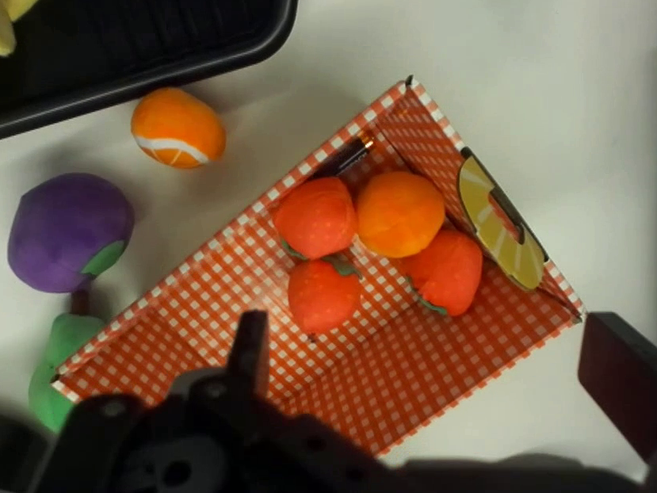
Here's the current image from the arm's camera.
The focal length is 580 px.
Camera distance of the round orange toy located at <399, 215>?
=> 365 mm.
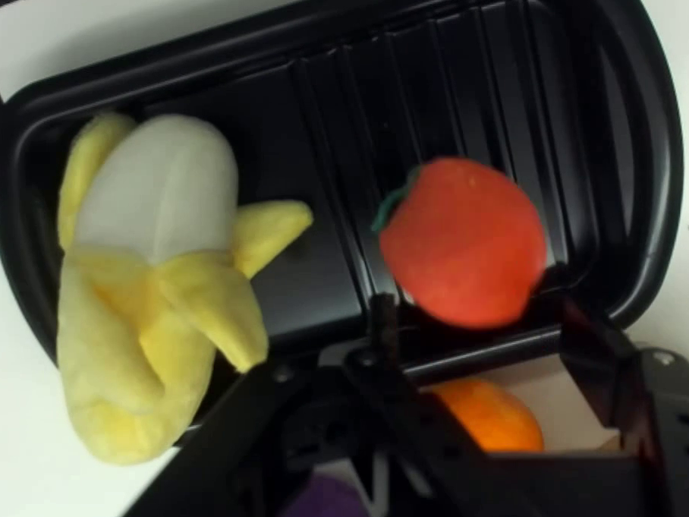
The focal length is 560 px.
Camera distance of pixel <453, 96>?
=> 218 mm.
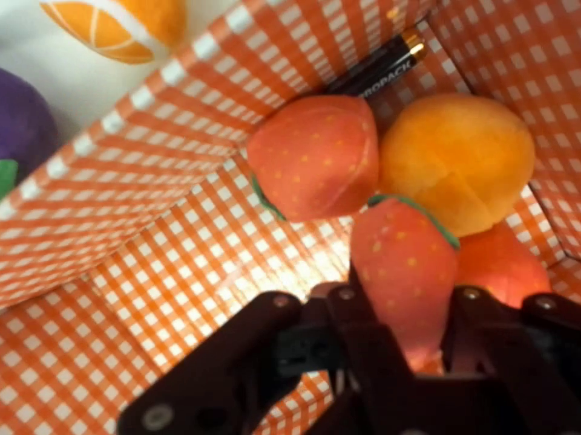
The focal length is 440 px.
Camera distance of pixel <436, 135>?
=> 158 mm.
